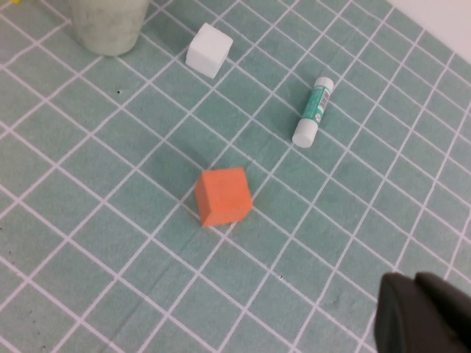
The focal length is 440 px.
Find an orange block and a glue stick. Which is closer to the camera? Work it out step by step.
Orange block: at (221, 191), depth ≈ 36.3 cm
Glue stick: at (307, 125), depth ≈ 44.3 cm
Depths: 36.3 < 44.3
Answer: orange block
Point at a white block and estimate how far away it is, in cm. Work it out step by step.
Position in the image: (210, 45)
Endpoints: (197, 70), (219, 31)
Apparent span = √((219 - 197)² + (70 - 31)²) = 45 px
Physical span ≈ 4.4 cm
Depth = focal length × physical span / apparent span = 440 × 4.4 / 45 = 43.0 cm
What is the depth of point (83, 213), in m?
0.362
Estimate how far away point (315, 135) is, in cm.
46.7
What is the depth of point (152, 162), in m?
0.398
